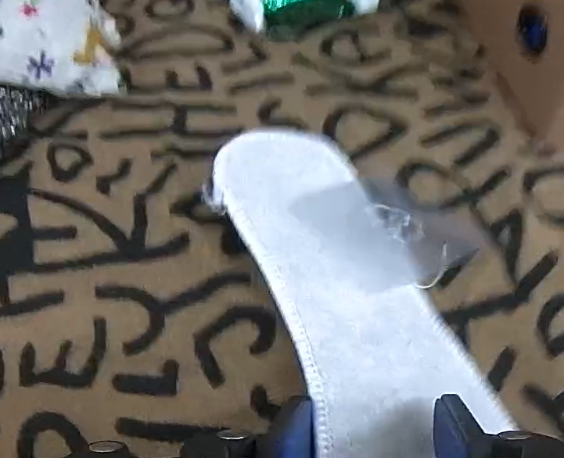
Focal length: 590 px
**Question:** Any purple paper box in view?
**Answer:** no

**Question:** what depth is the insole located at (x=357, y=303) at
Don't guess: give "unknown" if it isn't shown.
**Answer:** 17.0 cm

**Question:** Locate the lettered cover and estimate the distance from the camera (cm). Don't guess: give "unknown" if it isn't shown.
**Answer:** (x=44, y=350), 18.2 cm

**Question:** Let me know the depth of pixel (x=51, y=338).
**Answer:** 18.5 cm

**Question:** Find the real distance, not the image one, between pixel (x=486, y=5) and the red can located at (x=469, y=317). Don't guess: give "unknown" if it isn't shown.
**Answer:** unknown

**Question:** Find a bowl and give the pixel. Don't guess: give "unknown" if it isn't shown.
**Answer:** unknown

